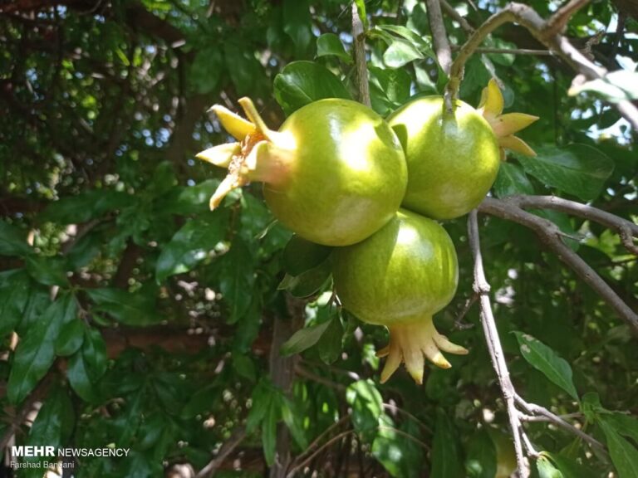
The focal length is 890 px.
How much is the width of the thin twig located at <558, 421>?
About 0.3 centimeters.
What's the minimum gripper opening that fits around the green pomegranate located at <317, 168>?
About 4.5 centimeters.
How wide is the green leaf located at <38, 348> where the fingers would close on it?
About 1.9 centimeters.
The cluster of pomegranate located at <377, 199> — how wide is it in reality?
About 11.4 centimeters.
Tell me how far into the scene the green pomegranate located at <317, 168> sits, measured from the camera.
About 28.7 centimeters.
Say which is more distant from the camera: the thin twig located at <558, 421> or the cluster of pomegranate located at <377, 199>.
The thin twig.
